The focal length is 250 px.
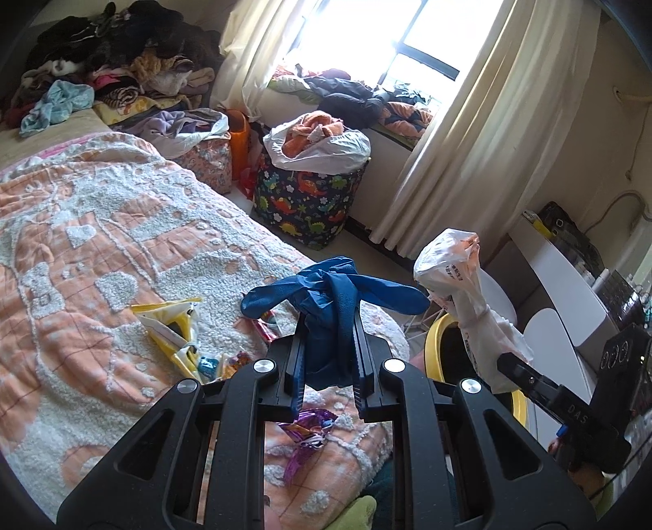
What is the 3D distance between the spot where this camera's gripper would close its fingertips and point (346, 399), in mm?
155

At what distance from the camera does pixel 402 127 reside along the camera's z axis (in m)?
1.194

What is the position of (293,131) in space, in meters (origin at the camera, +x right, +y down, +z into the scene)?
(-0.149, -0.582, 1.032)

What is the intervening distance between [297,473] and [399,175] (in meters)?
1.313

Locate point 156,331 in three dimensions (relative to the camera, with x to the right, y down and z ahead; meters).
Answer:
(-0.157, 0.067, 0.187)

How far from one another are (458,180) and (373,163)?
0.480 metres

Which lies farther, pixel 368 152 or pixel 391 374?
pixel 368 152

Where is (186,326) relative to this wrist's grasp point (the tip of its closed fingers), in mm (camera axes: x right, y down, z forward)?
(-124, 25, 63)

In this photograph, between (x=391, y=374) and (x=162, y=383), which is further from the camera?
(x=162, y=383)

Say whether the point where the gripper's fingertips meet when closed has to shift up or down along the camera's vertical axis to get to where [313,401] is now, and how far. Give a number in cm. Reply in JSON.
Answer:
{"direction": "down", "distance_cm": 10.1}

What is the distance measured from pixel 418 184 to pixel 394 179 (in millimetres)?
174

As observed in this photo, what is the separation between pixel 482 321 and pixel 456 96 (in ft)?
3.848

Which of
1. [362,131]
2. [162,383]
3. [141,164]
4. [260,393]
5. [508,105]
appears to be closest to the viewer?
[260,393]

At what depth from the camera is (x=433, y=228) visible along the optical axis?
127.2 cm

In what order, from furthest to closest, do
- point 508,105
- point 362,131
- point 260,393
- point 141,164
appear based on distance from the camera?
point 362,131, point 508,105, point 141,164, point 260,393

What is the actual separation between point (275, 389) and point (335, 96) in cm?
150.4

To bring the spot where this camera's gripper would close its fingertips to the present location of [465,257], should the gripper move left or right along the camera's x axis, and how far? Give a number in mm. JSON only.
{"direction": "right", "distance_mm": 113}

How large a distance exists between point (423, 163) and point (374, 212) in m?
0.426

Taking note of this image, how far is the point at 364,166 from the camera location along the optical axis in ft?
3.699

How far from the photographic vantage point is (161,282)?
23.8 centimetres

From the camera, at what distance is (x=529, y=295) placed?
1.173 m

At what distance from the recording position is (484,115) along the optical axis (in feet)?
2.899

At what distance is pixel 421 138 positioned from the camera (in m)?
1.090

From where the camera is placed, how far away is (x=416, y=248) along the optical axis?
1356 mm

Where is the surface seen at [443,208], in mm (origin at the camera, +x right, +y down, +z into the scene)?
(608, -266, 1184)

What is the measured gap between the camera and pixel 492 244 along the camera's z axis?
1.171 m
